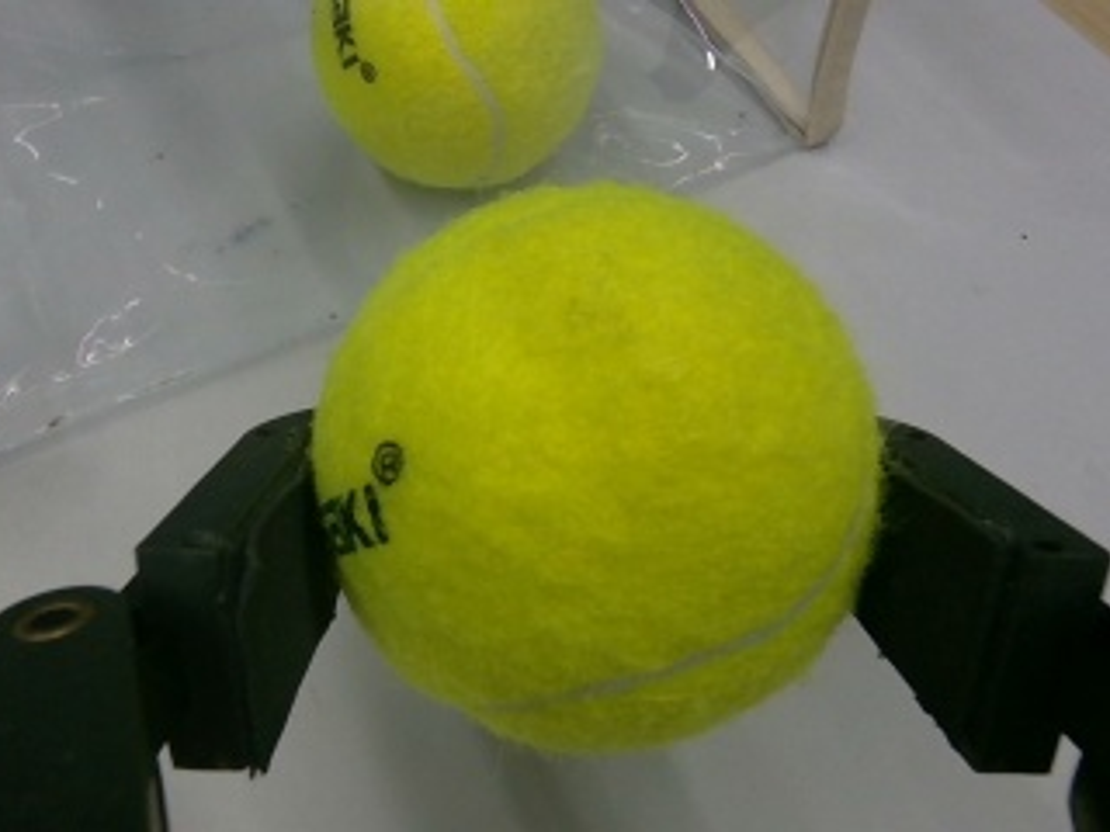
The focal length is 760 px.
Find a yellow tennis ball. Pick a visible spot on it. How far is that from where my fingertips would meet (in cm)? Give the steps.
Where the fingertips would meet: pixel (578, 458), depth ~ 11.2 cm
Yellow tennis ball: pixel (594, 445), depth ~ 6.6 cm
Ahead = object depth - fingertip depth = 6.6 - 11.2 = -4.6 cm
Right of the fingertips ~ -0.2 cm
Down from the fingertips ~ -0.4 cm
Distance = sqrt(ahead**2 + right**2 + down**2) = sqrt((-4.6)**2 + (-0.2)**2 + (-0.4)**2) = 4.6 cm
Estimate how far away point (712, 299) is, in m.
0.068
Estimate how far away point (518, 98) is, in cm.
15.7
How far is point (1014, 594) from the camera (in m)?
0.067
